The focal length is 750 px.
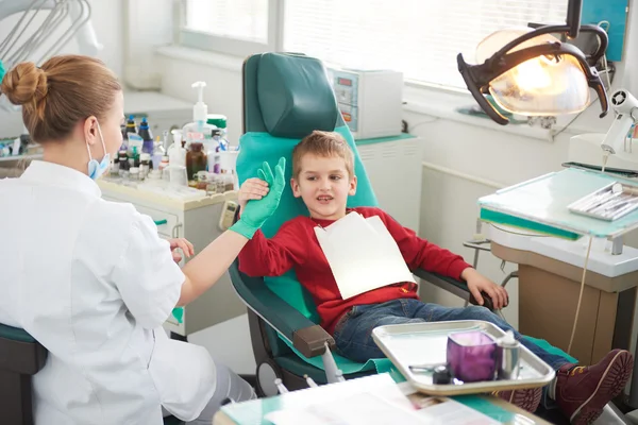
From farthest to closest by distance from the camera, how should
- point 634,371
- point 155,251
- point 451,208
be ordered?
point 451,208
point 634,371
point 155,251

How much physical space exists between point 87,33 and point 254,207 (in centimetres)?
177

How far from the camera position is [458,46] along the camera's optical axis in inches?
122

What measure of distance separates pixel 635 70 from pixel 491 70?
1255 mm

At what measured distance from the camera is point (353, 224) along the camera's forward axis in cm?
221

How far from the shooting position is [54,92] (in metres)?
1.50

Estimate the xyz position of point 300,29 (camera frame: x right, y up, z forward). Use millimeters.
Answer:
(-95, 939, 3850)

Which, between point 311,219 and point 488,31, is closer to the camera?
point 311,219

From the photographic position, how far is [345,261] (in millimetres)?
2139

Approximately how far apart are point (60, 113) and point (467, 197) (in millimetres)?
1865

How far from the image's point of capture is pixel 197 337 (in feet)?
9.94

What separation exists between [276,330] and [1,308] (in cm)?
68

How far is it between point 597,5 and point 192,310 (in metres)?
1.71

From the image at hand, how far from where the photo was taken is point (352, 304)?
2094mm

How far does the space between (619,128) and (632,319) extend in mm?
686

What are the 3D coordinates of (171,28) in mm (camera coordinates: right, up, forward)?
(-902, 1130, 4605)

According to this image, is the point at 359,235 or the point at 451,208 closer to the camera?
the point at 359,235

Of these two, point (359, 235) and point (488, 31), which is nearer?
point (359, 235)

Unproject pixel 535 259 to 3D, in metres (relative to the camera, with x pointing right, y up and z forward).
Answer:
(0.65, -0.14, 2.26)

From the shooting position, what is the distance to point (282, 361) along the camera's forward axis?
6.42 ft

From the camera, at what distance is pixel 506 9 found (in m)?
2.88

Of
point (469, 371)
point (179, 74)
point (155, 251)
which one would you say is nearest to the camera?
point (469, 371)

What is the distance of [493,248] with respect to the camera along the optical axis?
2.34m
